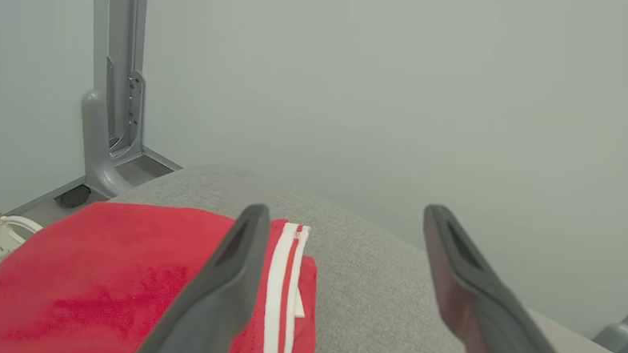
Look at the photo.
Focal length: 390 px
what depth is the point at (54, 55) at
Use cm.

Close to 58.0 centimetres.

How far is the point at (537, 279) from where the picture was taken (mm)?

612 millimetres or so.

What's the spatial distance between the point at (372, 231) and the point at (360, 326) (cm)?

Estimated: 13.7 centimetres.

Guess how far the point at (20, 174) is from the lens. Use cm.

The depth is 60.7 centimetres.

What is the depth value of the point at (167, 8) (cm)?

Maybe 70.3 centimetres.

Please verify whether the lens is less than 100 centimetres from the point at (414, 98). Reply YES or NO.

YES

